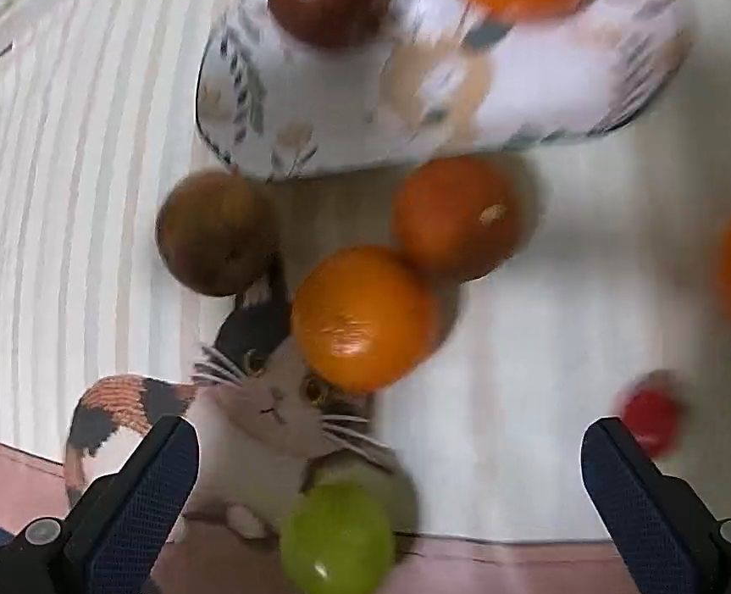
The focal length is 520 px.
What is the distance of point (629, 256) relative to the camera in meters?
0.217

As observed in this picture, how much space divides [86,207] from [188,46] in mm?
148

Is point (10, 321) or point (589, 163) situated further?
point (10, 321)

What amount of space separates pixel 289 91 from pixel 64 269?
235 mm

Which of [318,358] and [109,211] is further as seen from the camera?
[109,211]

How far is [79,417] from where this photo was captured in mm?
348

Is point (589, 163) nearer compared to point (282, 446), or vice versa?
point (589, 163)

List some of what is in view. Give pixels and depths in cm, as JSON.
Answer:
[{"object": "dark orange fruit", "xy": [455, 216], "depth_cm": 20.0}, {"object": "brown fruit", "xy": [214, 232], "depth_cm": 24.2}, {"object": "patterned oval tray", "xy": [561, 101], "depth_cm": 22.8}]

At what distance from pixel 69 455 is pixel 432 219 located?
0.336 m

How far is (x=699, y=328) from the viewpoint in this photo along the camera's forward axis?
0.201 metres

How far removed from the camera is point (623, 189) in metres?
0.221

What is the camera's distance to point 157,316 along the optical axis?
0.323 metres

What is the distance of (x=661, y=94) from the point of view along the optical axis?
216mm

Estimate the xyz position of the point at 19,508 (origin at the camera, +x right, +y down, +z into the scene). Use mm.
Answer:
(-320, 197, 378)

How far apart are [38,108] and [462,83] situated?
1.406 ft

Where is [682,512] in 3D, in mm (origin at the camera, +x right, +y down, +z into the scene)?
(53, 37, 71)

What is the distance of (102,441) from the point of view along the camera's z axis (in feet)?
1.099

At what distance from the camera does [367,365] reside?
0.220 m
